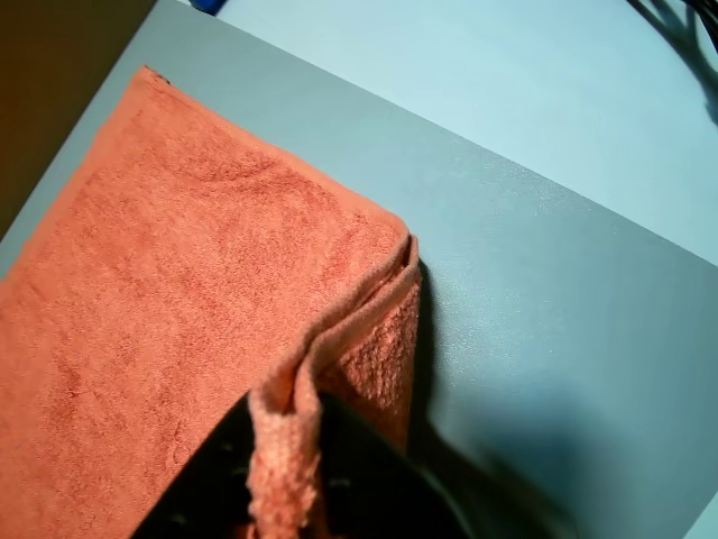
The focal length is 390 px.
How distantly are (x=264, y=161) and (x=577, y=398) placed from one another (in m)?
0.193

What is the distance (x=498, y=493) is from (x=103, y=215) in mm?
267

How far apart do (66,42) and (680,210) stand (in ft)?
1.119

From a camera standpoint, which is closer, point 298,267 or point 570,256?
point 570,256

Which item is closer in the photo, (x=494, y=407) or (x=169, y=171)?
(x=494, y=407)

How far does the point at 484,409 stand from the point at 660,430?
0.067 metres

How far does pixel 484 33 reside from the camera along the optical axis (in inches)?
7.84

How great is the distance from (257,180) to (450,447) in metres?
0.170

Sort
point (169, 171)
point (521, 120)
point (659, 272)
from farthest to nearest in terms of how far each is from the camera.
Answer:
point (169, 171) → point (521, 120) → point (659, 272)

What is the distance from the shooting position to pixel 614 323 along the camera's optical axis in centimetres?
16.5

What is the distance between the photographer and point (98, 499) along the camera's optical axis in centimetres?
21.1

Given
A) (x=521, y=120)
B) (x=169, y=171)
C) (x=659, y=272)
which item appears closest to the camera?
(x=659, y=272)

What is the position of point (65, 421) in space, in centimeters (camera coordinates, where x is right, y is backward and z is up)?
(-15.2, -22.7, -7.3)

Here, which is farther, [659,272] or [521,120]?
[521,120]

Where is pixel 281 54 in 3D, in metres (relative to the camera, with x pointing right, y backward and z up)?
(-0.028, -0.231, 0.142)

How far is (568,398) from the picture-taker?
0.166 m

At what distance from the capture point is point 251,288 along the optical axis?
0.210 m

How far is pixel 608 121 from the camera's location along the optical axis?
0.177 m

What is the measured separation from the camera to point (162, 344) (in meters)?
0.218

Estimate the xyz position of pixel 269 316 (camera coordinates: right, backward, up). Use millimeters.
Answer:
(-30, -203, -11)

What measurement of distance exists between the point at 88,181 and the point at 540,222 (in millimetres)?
270

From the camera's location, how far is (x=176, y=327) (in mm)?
218

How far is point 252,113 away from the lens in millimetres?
231
